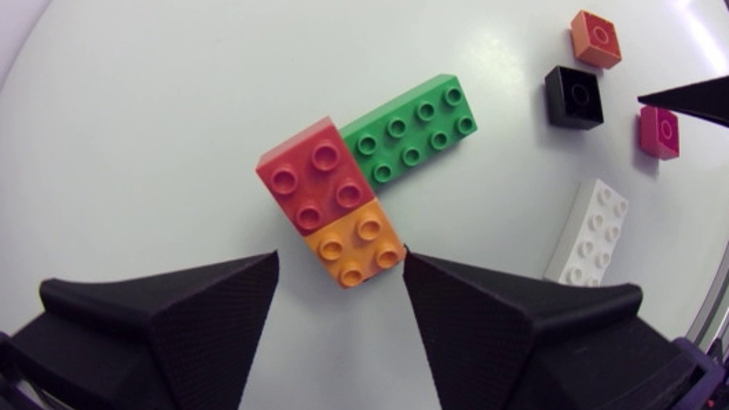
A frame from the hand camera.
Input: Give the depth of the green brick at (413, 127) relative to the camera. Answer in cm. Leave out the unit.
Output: 14.3
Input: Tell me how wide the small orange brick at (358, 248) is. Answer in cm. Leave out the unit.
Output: 2.9
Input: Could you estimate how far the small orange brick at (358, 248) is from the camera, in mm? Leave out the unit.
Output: 116
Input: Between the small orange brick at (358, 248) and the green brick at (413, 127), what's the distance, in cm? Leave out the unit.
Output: 6.3
